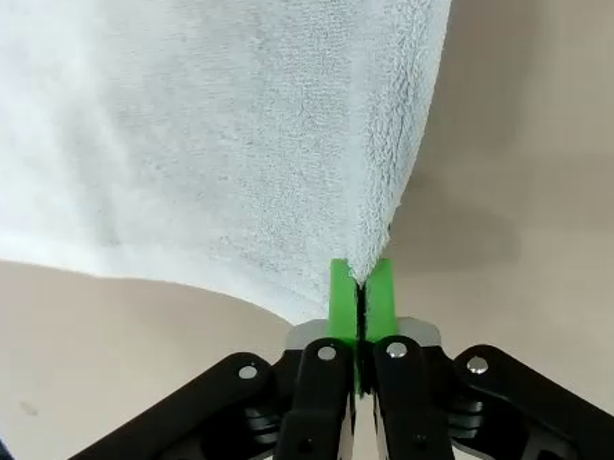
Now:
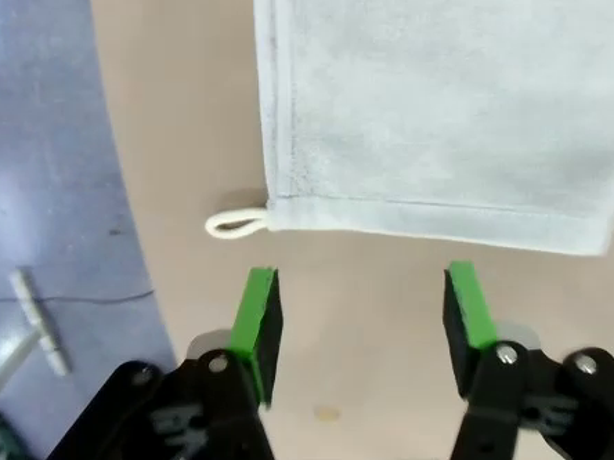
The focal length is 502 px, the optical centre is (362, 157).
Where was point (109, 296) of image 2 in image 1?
hidden
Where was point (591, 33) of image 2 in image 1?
[50, 89]
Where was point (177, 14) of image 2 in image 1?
out of view
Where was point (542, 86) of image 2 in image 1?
[30, 141]
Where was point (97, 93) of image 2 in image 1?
hidden
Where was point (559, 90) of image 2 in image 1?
[41, 145]
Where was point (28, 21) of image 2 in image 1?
out of view
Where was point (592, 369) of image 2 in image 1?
on the gripper
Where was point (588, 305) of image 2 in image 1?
[158, 362]
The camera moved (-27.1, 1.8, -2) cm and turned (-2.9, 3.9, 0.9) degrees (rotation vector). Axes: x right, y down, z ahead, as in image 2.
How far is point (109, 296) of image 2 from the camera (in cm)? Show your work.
In image 1: hidden, so can't triangulate
Depth ≈ 149.0 cm
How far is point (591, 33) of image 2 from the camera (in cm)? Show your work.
In image 1: (50, 89)
Lens distortion: too large to triangulate
Depth ≈ 21.4 cm
